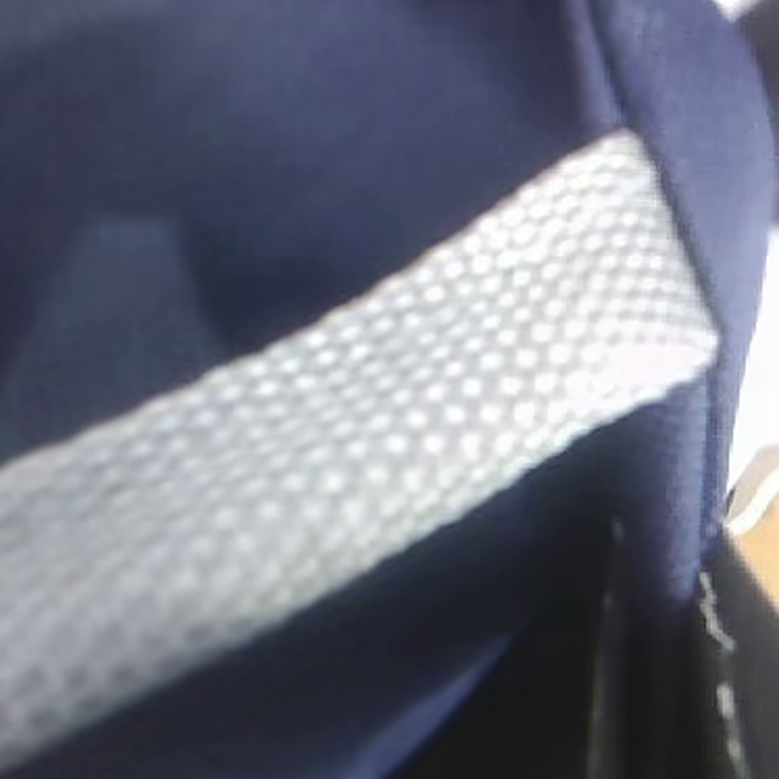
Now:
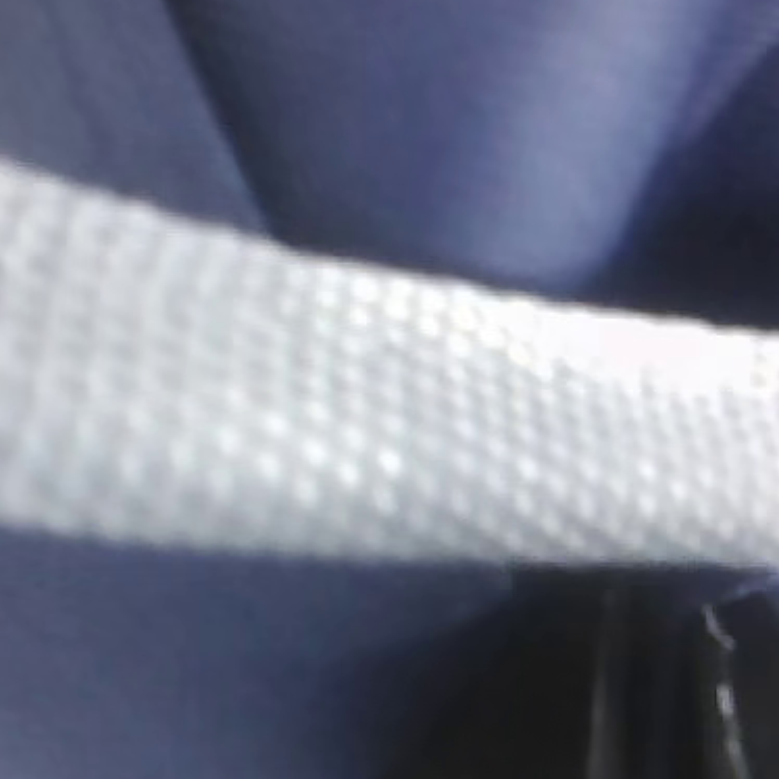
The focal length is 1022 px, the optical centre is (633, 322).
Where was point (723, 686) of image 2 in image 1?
on the gripper
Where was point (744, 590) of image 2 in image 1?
moved
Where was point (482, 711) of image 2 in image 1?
on the gripper
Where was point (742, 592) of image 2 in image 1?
moved
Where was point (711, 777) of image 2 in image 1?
on the gripper
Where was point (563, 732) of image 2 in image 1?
on the gripper
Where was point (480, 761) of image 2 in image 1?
on the gripper
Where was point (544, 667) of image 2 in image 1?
on the gripper
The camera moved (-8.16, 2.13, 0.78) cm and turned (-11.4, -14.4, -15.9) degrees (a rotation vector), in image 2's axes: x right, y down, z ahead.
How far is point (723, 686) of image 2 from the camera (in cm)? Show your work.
Match in image 1: it moves with the camera, so can't triangulate
Depth by eye ~ 8.1 cm
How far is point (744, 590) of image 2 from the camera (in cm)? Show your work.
Match in image 1: it moved, so can't triangulate
Depth by eye ~ 9.6 cm
